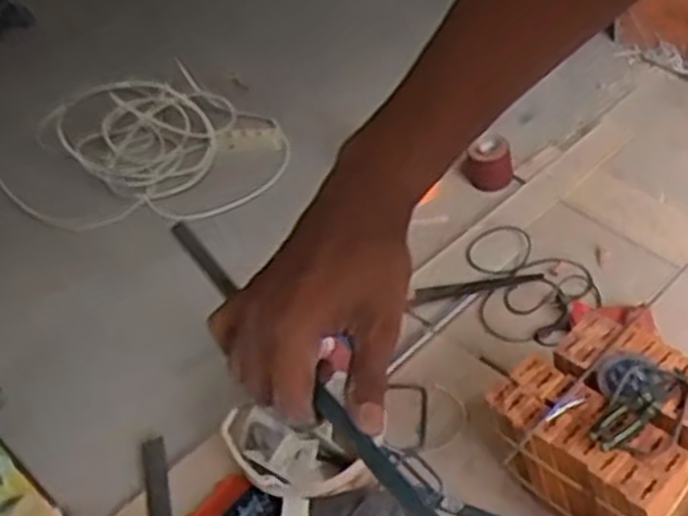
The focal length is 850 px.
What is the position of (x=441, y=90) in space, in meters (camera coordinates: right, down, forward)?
(0.051, -0.086, 0.443)

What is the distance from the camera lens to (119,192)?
2.395 meters

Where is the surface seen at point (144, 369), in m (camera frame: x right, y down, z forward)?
(-0.405, 0.239, 1.887)

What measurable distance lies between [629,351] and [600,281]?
44.0 cm

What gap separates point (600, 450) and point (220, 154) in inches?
57.98

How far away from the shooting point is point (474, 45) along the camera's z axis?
435 millimetres

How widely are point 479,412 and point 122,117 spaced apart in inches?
53.62

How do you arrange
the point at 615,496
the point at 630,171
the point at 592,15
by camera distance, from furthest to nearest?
the point at 630,171
the point at 615,496
the point at 592,15

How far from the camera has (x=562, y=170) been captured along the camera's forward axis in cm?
205.3

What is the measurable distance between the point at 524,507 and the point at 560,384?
27.8 centimetres

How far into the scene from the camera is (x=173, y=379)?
1899 millimetres

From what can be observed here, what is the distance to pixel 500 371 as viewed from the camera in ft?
5.503

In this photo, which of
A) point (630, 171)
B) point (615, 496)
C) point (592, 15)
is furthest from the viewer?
point (630, 171)

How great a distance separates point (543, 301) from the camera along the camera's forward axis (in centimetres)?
178.2

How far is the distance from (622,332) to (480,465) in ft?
1.229

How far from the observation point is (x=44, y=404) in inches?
73.50

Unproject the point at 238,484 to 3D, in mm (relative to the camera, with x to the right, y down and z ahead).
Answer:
(-186, 417, 1600)

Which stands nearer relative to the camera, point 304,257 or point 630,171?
point 304,257

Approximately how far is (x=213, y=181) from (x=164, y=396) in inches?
26.73

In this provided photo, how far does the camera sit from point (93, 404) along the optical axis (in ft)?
6.126

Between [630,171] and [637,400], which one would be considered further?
[630,171]

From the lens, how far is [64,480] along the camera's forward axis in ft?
5.920
